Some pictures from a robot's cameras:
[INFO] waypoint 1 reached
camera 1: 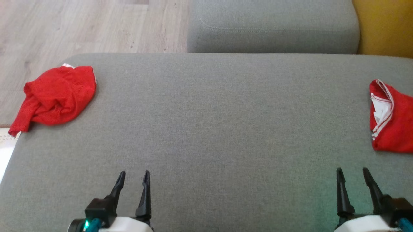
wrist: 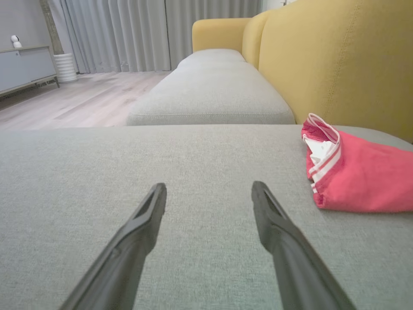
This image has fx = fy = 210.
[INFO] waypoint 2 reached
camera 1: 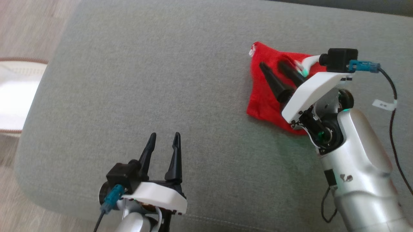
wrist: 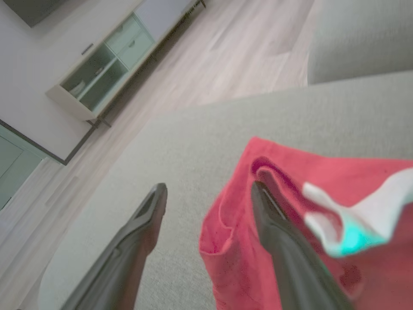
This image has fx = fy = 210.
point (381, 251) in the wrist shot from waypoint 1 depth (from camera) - 18.7 centimeters.
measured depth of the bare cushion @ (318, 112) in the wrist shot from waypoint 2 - 24.7 centimeters.
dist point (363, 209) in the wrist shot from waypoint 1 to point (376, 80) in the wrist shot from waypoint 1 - 46.1 centimeters.
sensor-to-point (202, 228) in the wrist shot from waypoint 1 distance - 21.0 centimeters.
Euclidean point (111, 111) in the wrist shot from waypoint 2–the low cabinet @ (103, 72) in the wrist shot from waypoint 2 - 41.8 centimeters.
